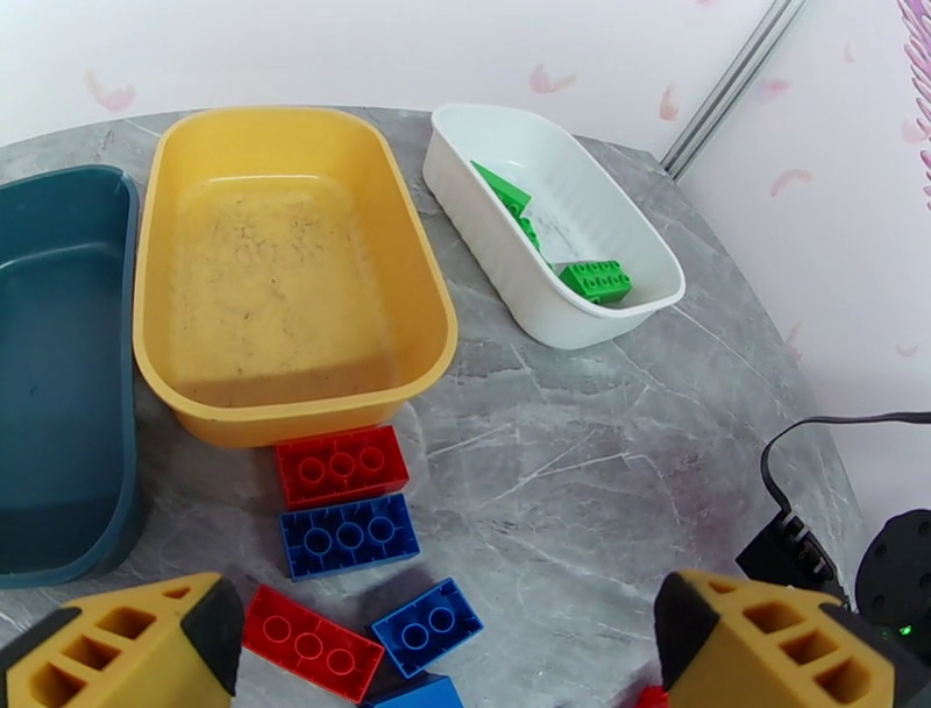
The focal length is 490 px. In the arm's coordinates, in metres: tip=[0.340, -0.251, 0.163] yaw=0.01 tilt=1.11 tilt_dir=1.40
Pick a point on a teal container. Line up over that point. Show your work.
Teal container: at (58, 351)
Going straight down, the gripper lands at: (353, 629)
Offset right in the image ≈ -0.198 m
Offset up in the image ≈ 0.120 m
Image right, in the arm's axes = (cos(yaw), sin(yaw)) = (cos(0.01), sin(0.01)) = (1.000, 0.010)
Image up, in the arm's axes = (-sin(yaw), cos(yaw)) = (-0.010, 1.000)
Move = offset right × image right + offset up × image up = -0.198 × (1.000, 0.010) + 0.120 × (-0.010, 1.000) = (-0.199, 0.118) m
New position = tip + move = (0.340, -0.251) + (-0.199, 0.118) = (0.141, -0.133) m
Distance to move = √((-0.199)² + 0.118²) = 0.231 m
Lined up before the move (within 0.02 m)? 0.231 ≥ 0.02, so no
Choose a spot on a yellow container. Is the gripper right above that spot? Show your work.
Yellow container: at (279, 281)
Going straight down, the gripper lands at: (353, 629)
Offset right in the image ≈ -0.066 m
Offset up in the image ≈ 0.205 m
Image right, in the arm's axes = (cos(yaw), sin(yaw)) = (cos(0.01), sin(0.01)) = (1.000, 0.010)
Image up, in the arm's axes = (-sin(yaw), cos(yaw)) = (-0.010, 1.000)
Move = offset right × image right + offset up × image up = -0.066 × (1.000, 0.010) + 0.205 × (-0.010, 1.000) = (-0.068, 0.204) m
New position = tip + move = (0.340, -0.251) + (-0.068, 0.204) = (0.272, -0.047) m
Distance to move = √((-0.068)² + 0.204²) = 0.215 m
Lined up (within 0.02 m)? 0.215 ≥ 0.02, so no
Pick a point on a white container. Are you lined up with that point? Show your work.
White container: at (570, 211)
Going straight down, the gripper lands at: (353, 629)
Offset right in the image ≈ 0.176 m
Offset up in the image ≈ 0.373 m
Image right, in the arm's axes = (cos(yaw), sin(yaw)) = (cos(0.01), sin(0.01)) = (1.000, 0.010)
Image up, in the arm's axes = (-sin(yaw), cos(yaw)) = (-0.010, 1.000)
Move = offset right × image right + offset up × image up = 0.176 × (1.000, 0.010) + 0.373 × (-0.010, 1.000) = (0.172, 0.375) m
New position = tip + move = (0.340, -0.251) + (0.172, 0.375) = (0.512, 0.124) m
Distance to move = √(0.172² + 0.375²) = 0.413 m
Lined up (within 0.02 m)? 0.413 ≥ 0.02, so no
